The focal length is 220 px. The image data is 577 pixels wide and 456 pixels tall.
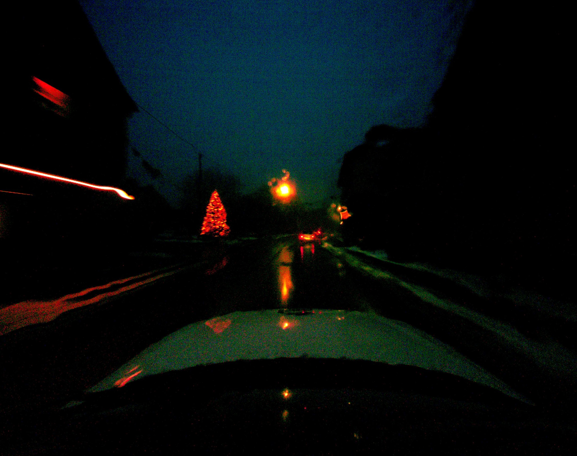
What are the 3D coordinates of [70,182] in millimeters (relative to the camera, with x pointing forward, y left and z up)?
(4631, 4759, 945)

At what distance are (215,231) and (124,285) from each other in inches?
675

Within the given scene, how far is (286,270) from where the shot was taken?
7.66 metres

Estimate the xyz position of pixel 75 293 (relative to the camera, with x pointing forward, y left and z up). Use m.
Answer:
(4.61, 4.64, -1.40)

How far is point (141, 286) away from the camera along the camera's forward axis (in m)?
5.39

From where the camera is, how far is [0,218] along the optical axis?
4.41m

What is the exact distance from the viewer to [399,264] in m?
8.29

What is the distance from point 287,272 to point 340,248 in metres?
8.97

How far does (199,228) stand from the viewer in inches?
998

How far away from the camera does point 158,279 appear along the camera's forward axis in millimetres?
6023

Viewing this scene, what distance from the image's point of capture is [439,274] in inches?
246

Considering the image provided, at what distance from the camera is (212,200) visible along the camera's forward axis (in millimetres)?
22566

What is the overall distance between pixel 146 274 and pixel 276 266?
172 inches

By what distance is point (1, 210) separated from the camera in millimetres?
4432

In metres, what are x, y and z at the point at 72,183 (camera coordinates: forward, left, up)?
(4.82, 4.91, 0.95)
